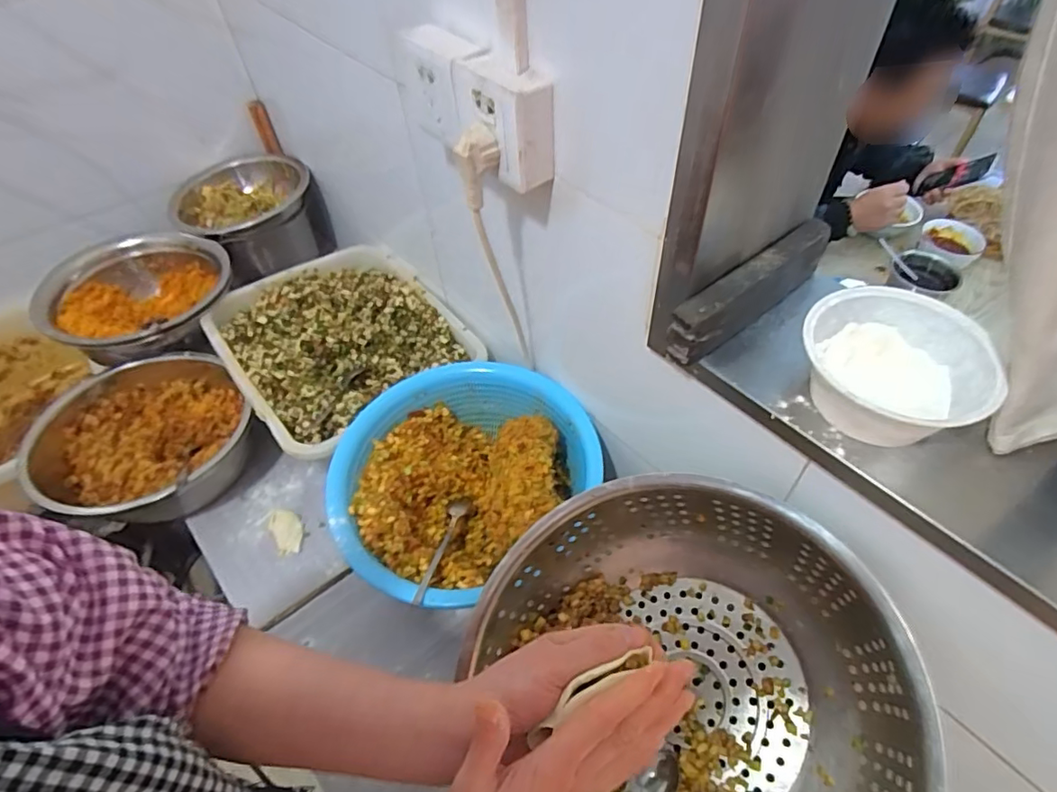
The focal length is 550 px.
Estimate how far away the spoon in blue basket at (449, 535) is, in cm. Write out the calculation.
Endpoints: (463, 501), (416, 605)
Physical size ~ 13.4 cm
Apparent size = sqrt((463 - 416)**2 + (605 - 501)**2) = 114 px
Distance = focal length * physical size / apparent size = 550 * 13.4 / 114 = 64.6 cm
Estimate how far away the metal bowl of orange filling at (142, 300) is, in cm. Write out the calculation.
Endpoints: (30, 320), (231, 269)
Physical size ~ 33.3 cm
Apparent size = sqrt((231 - 30)**2 + (320 - 269)**2) = 207 px
Distance = focal length * physical size / apparent size = 550 * 33.3 / 207 = 88.5 cm
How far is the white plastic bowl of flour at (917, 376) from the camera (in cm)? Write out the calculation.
Endpoints: (808, 376), (1006, 376)
Physical size ~ 15.6 cm
Apparent size = 1006 - 808 = 198 px
Distance = focal length * physical size / apparent size = 550 * 15.6 / 198 = 43.3 cm
